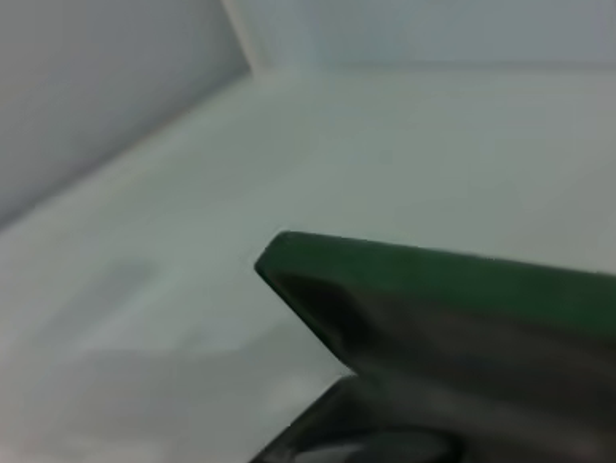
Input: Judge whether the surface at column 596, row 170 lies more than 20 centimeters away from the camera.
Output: Yes.
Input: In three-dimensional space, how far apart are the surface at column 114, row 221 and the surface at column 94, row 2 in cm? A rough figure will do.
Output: Approx. 19 centimeters.
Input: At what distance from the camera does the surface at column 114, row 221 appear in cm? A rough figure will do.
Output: Approx. 63 centimeters.
